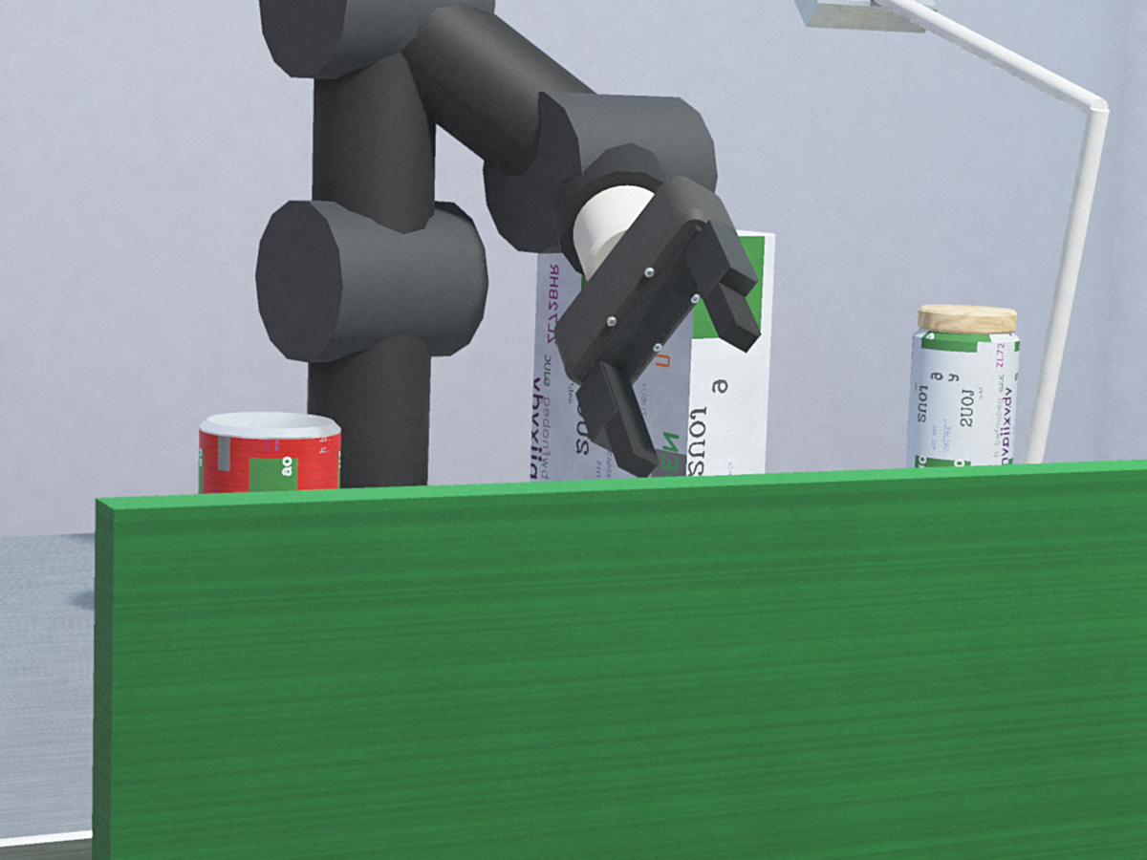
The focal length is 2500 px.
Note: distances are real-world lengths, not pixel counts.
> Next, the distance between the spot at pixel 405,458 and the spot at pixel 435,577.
Around 0.72 meters, point to point.
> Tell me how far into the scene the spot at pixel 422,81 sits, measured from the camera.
Close to 1.42 meters.
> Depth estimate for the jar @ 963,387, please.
Somewhere near 1.73 meters.
